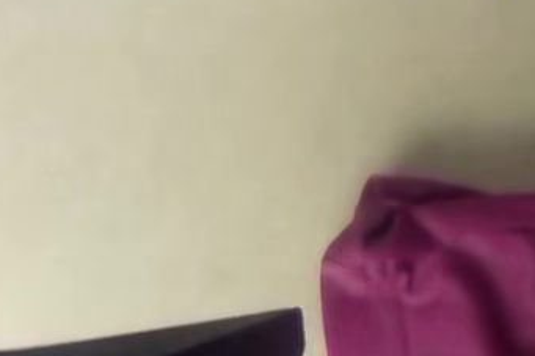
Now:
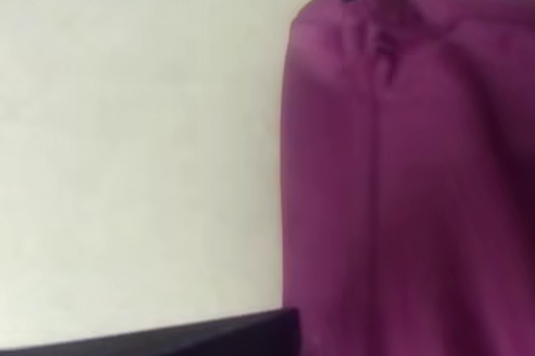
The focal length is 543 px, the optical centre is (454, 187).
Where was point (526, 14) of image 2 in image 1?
[520, 218]
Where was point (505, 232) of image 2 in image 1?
out of view
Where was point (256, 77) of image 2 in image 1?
[291, 278]
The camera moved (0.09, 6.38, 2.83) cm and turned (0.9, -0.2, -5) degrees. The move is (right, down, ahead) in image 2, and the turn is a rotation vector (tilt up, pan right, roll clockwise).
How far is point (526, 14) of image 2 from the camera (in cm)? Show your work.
In image 1: (520, 218)
Lens distortion: too large to triangulate
Estimated depth ≈ 14.8 cm
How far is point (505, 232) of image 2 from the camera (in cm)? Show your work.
In image 1: out of view, so can't triangulate
Estimated depth ≈ 12.8 cm
